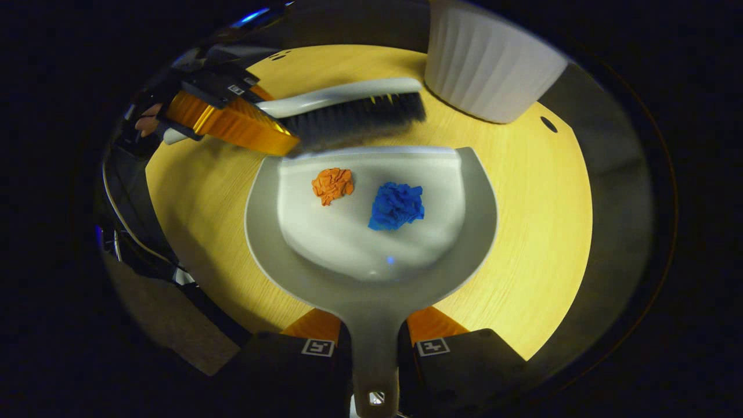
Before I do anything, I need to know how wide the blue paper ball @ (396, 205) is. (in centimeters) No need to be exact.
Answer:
5 centimeters.
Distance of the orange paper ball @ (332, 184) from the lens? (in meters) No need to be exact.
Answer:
0.18 meters.
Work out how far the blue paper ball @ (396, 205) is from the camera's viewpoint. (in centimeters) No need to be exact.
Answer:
16 centimeters.
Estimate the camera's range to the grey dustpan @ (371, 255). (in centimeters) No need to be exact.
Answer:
16 centimeters.
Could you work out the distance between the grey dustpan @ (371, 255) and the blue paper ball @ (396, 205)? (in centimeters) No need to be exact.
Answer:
6 centimeters.
